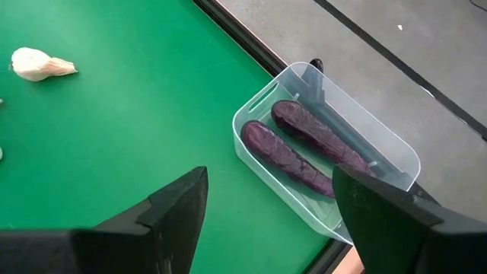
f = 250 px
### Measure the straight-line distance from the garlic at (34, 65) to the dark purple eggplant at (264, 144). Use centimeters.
Roughly 31.9 cm.

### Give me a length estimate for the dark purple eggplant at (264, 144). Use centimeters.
It's about 13.7 cm long.

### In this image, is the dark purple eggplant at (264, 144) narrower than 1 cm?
no

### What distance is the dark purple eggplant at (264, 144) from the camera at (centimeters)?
About 30.8 cm.

